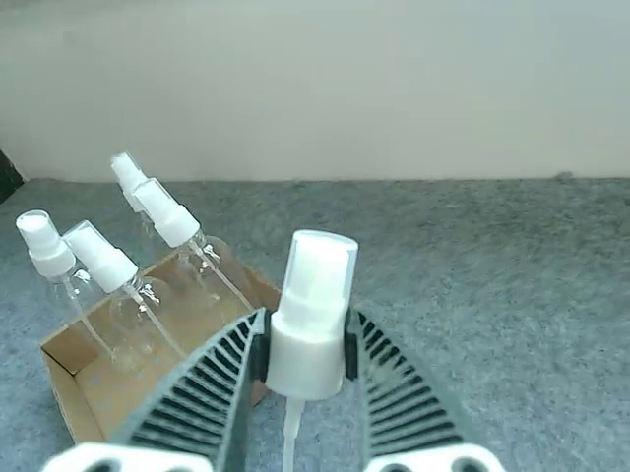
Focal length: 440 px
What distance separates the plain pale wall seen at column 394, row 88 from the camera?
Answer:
The depth is 38.8 centimetres.
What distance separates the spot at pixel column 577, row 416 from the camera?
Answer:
The depth is 25.0 centimetres.
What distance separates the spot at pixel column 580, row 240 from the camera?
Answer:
The depth is 33.9 centimetres.
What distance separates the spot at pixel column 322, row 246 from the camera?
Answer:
The depth is 11.7 centimetres.
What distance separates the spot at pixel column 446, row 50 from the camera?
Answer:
The depth is 35.2 centimetres.
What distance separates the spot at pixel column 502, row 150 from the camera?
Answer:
The depth is 39.5 centimetres.
